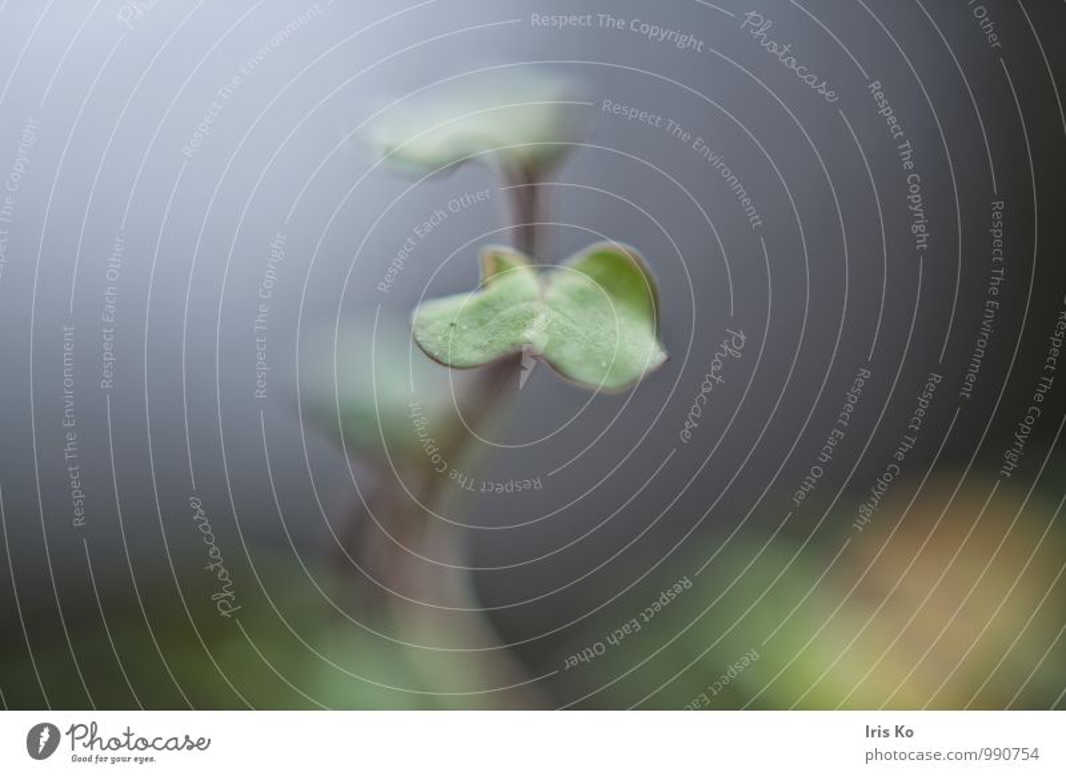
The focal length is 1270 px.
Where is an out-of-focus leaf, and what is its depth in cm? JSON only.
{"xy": [481, 124], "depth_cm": 7.4}
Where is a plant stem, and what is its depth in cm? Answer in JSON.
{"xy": [449, 539], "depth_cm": 7.5}
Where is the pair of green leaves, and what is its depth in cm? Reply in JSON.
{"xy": [553, 318], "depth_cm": 7.3}
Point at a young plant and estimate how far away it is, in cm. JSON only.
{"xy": [493, 342], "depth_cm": 7.3}
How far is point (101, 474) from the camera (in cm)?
7.3
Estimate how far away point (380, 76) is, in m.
0.074
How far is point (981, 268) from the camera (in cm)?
7.7
